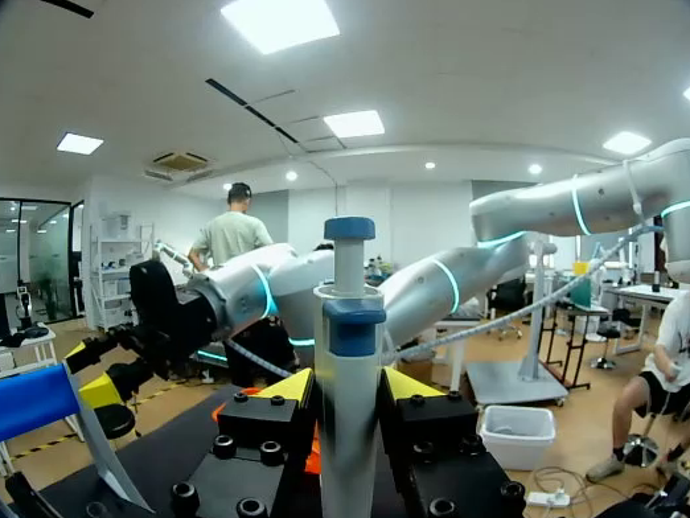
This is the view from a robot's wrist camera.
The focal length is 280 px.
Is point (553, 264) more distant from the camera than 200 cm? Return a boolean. True
